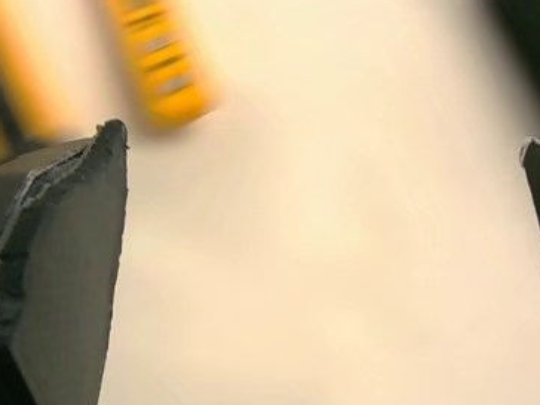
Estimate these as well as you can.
Which is farther away in this picture, pixel column 28, row 183 or pixel column 119, row 82?
Answer: pixel column 119, row 82
Say which is nearer to the lens: pixel column 224, row 113 or pixel column 55, row 224.
Answer: pixel column 55, row 224
Who's closer to the camera, pixel column 215, row 83 or pixel column 496, row 6?
Answer: pixel column 215, row 83
Compute the norm of the vector from pixel column 496, row 6 to pixel column 224, row 113. No need to be exact. Write numbers in words.
Answer: twelve centimetres
